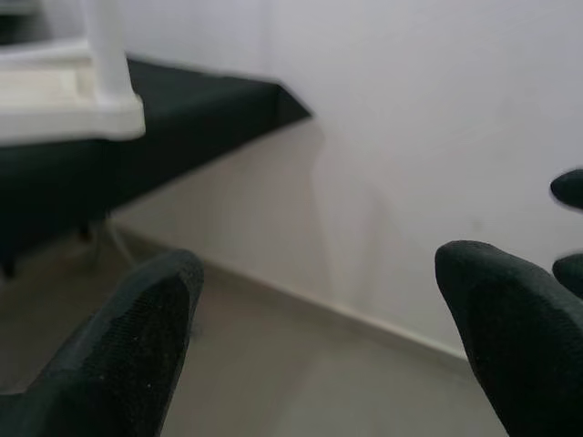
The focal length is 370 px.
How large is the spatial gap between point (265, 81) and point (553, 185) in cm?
72.0

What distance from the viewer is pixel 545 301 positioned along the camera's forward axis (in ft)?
0.219

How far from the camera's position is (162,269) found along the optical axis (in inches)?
3.30

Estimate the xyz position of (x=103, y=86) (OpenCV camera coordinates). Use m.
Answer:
(-0.237, -0.165, 0.460)

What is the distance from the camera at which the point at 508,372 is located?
0.072 meters

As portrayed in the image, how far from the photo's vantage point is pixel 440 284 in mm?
102

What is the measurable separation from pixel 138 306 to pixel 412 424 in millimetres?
960

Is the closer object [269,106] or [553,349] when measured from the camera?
[553,349]

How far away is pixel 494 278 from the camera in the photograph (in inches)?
3.09

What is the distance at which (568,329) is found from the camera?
62 mm

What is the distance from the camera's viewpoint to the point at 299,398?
899mm

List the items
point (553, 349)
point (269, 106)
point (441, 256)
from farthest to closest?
point (269, 106) > point (441, 256) > point (553, 349)

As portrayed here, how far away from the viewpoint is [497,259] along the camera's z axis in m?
0.082

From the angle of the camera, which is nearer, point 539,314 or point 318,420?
point 539,314

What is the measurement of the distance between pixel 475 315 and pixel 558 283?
0.72 inches

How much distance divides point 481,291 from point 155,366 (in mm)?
70

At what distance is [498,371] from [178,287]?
7.0cm

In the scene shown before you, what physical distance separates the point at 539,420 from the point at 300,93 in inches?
34.36

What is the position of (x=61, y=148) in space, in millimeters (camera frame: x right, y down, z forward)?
(-278, -84, 442)

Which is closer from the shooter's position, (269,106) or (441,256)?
(441,256)

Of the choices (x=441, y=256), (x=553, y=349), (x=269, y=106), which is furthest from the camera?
(x=269, y=106)

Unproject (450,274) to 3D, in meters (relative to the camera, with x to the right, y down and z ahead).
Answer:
(0.040, 0.014, 0.094)

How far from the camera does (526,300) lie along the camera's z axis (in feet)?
0.229
